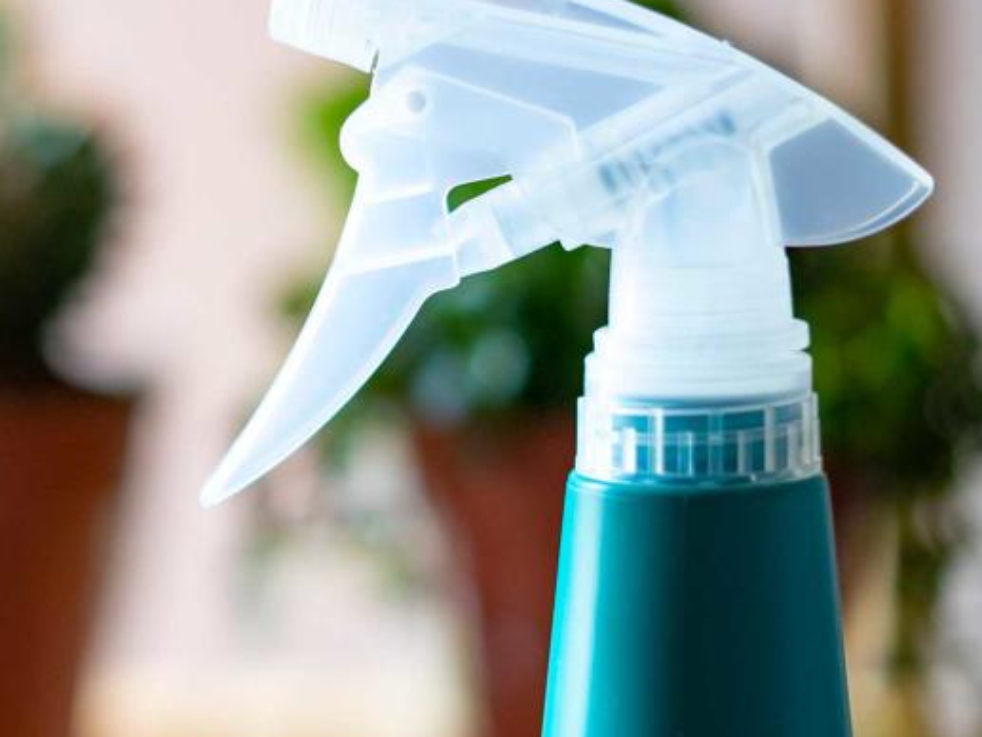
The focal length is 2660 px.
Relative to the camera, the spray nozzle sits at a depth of 36.5 cm.
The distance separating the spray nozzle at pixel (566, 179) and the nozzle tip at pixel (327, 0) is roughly 4.1 cm.
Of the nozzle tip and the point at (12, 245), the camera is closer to the nozzle tip.
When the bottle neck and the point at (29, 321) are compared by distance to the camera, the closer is the bottle neck.
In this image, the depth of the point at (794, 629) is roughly 35.2 cm.
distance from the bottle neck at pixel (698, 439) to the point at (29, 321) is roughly 24.4 cm
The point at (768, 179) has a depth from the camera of 36.4 cm.
